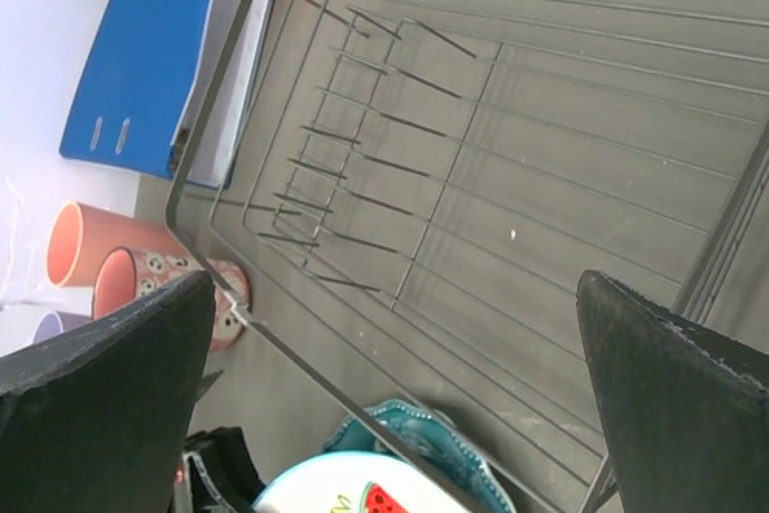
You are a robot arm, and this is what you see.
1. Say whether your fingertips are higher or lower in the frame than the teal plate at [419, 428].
Higher
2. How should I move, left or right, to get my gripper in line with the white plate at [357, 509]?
Left
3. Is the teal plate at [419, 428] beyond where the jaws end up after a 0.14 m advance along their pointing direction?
No
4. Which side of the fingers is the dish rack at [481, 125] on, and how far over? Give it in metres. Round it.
0.06 m to the right
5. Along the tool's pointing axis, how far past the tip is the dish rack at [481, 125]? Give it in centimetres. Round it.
~25 cm
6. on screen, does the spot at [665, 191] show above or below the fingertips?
Above
